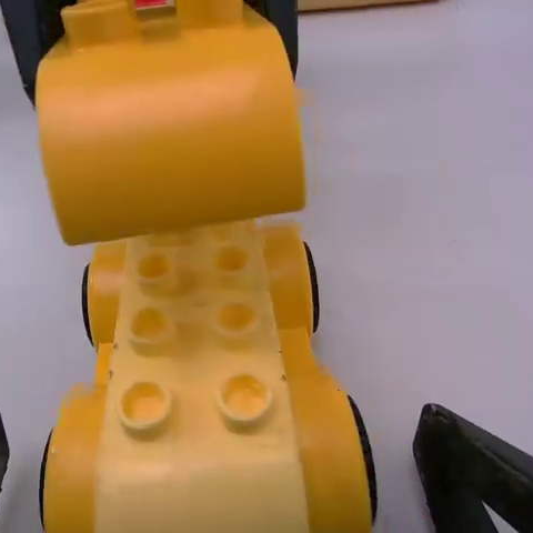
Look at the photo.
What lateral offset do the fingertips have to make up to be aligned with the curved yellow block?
left by 6 mm
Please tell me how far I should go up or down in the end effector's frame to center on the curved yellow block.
up by 65 mm
